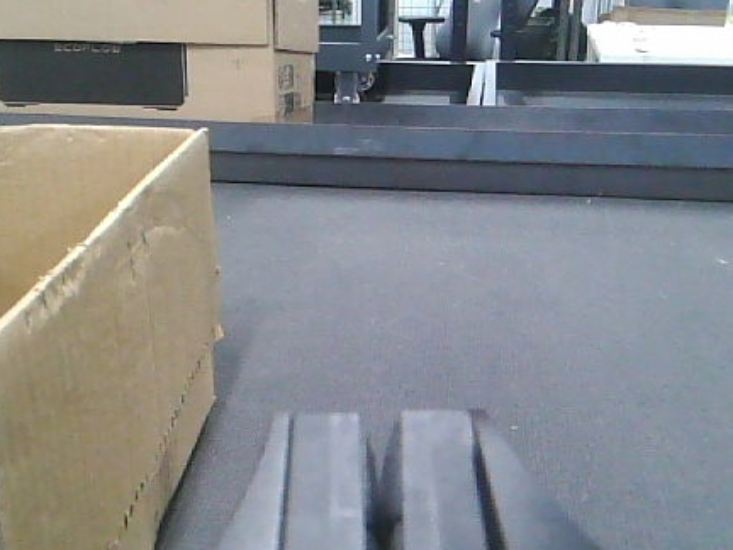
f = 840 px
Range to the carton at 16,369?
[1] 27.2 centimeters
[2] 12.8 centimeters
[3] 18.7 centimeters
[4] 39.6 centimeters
1
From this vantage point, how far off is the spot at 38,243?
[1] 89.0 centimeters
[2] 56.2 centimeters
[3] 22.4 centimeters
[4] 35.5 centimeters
2
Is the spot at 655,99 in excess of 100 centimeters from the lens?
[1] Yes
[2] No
1
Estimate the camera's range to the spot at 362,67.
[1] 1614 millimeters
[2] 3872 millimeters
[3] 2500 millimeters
1
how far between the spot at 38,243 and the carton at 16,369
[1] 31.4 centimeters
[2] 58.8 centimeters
1
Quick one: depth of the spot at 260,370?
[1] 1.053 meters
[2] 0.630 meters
2
